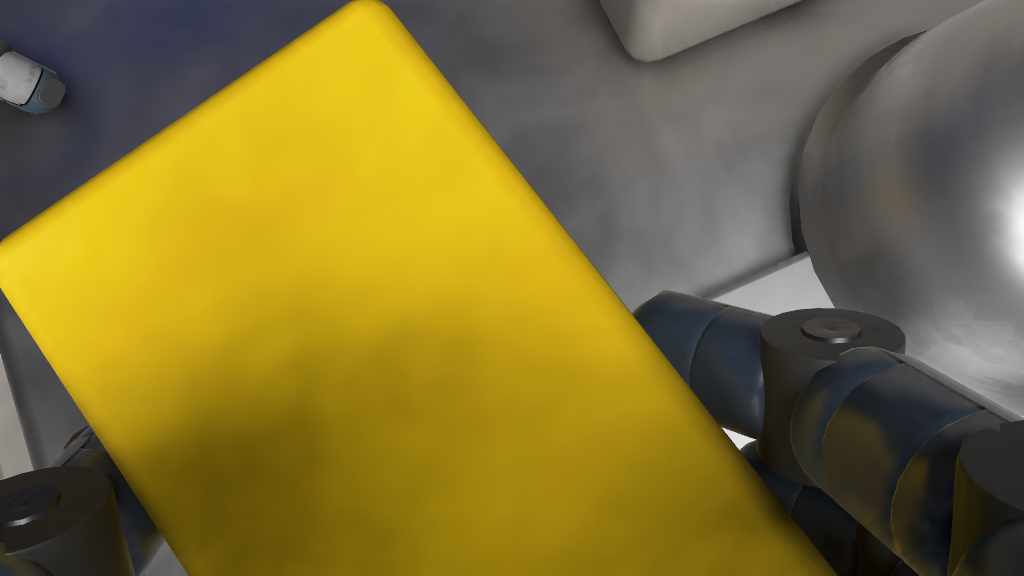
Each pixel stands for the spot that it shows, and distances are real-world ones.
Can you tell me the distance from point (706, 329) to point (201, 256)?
0.062 metres

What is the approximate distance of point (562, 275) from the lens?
106mm

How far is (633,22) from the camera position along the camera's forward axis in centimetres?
30.4

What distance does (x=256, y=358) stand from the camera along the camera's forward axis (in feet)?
0.343

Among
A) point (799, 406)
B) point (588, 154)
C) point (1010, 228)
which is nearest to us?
point (799, 406)

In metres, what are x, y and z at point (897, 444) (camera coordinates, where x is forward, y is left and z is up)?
(0.084, -0.036, -0.015)

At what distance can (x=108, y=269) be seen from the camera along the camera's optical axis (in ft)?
0.350

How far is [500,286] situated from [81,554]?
0.054 meters

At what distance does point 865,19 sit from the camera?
0.332 meters

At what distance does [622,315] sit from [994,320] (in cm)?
18.9

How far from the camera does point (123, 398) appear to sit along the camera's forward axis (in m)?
0.104

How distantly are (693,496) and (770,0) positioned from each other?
0.258 metres

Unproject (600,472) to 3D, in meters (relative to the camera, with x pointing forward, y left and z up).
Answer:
(0.102, -0.010, -0.021)

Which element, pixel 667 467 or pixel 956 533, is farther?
pixel 667 467

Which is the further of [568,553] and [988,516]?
[568,553]

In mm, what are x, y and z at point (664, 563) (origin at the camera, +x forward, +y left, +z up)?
(100, -17, -31)

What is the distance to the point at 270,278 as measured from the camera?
0.349 ft

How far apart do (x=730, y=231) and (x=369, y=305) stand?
229 millimetres

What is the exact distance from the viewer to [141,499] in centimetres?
10.3

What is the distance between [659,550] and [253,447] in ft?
0.156

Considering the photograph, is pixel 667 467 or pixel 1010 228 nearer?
pixel 667 467

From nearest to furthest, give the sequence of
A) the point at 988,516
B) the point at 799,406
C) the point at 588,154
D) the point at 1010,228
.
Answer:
the point at 988,516
the point at 799,406
the point at 1010,228
the point at 588,154

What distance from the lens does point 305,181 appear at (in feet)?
0.356
